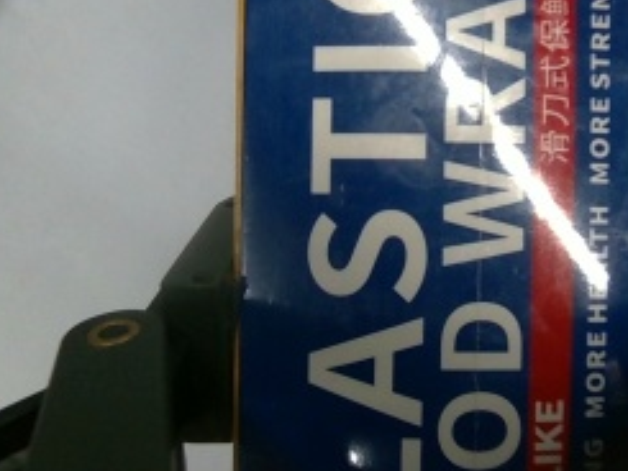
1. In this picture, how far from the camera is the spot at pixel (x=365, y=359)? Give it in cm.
The depth of the spot at pixel (x=365, y=359) is 7.6 cm.
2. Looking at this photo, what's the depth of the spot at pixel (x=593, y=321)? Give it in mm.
The z-distance from the camera to the spot at pixel (x=593, y=321) is 72 mm.
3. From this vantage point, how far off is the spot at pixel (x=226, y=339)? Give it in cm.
The estimated depth of the spot at pixel (x=226, y=339) from the camera is 7.8 cm.
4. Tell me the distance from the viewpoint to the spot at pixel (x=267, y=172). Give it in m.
The spot at pixel (x=267, y=172) lies at roughly 0.077 m from the camera.
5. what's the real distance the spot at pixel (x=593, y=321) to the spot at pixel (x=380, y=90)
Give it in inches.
Measured point to point, the spot at pixel (x=593, y=321) and the spot at pixel (x=380, y=90) are 1.7 in apart.
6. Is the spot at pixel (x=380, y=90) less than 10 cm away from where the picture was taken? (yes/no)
yes
